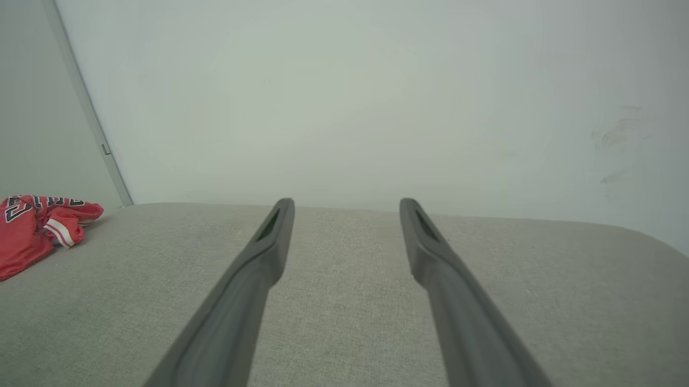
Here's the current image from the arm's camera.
lens-to-spot at pixel <97, 166> distance: 85.0 cm.
the spot at pixel <412, 95> z distance from camera: 57.6 cm.
estimated depth of the spot at pixel <323, 146>: 67.3 cm.
front-most of the spot at pixel <89, 42>, the spot at pixel <332, 294>: The spot at pixel <332, 294>.
depth reading for the spot at pixel <396, 297>: 28.9 cm.
camera-to-spot at pixel <50, 95> distance: 72.2 cm.
measured distance the spot at pixel <332, 294> to the spot at pixel <323, 146>: 44.2 cm.
